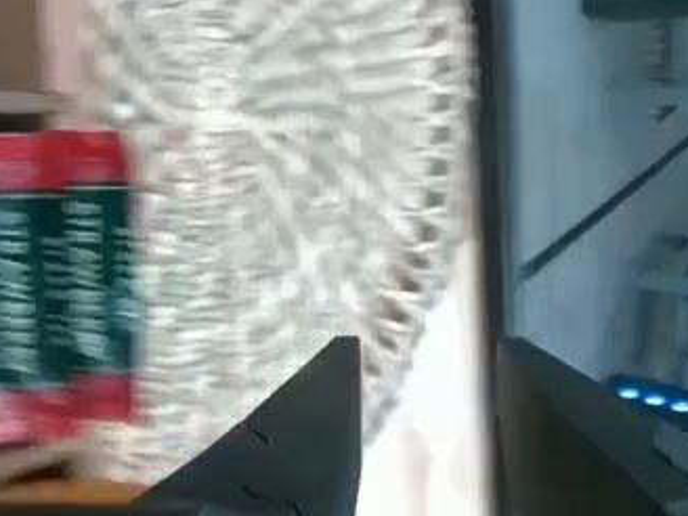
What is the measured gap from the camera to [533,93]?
227.6 centimetres

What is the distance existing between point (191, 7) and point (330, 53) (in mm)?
71

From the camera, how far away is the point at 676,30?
2.84 meters

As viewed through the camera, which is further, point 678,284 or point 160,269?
point 678,284

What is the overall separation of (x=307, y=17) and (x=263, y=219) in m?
0.08

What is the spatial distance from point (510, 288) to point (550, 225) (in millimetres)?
2228

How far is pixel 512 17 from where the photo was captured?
0.37m

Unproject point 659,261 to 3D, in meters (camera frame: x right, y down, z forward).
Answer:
(1.662, 0.015, 3.530)

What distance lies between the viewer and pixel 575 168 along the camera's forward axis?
265.9 centimetres

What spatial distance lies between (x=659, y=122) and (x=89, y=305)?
373.5 centimetres

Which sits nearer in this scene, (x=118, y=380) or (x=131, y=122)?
(x=118, y=380)

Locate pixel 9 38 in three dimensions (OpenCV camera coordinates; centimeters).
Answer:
(-7.4, -4.9, 15.1)

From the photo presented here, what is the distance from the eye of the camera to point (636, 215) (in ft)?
10.98

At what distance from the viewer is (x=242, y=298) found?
260 mm

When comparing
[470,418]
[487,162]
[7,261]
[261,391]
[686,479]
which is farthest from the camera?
[470,418]

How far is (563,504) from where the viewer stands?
79mm

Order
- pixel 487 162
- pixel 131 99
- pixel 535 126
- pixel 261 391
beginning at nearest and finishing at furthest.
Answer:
pixel 131 99
pixel 261 391
pixel 487 162
pixel 535 126

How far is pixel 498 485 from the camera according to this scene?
48.1 centimetres

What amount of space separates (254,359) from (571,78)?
2.50m

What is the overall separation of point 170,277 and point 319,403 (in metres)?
0.16

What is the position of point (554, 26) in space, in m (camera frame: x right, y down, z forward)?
(0.736, -0.809, 2.332)

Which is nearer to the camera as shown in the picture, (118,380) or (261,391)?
(118,380)

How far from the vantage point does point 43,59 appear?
0.474 feet
